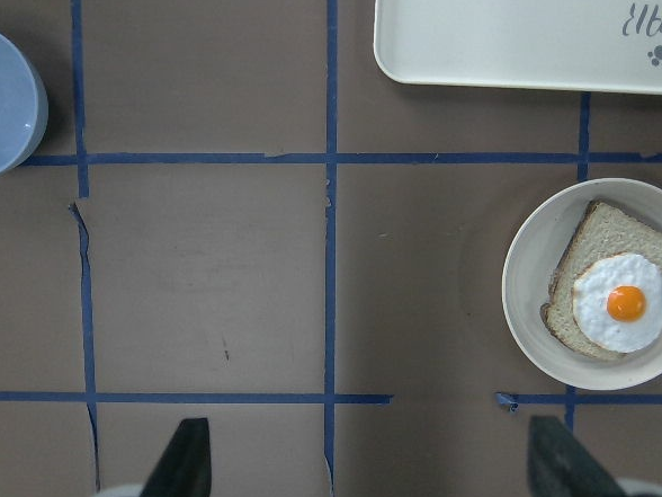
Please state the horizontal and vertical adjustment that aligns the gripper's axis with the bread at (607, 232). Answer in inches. Right: 9.9 inches and up: 1.3 inches
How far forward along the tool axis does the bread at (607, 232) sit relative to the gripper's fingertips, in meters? 0.328 meters
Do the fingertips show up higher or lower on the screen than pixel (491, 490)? Higher
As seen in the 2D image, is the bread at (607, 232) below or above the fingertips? Above
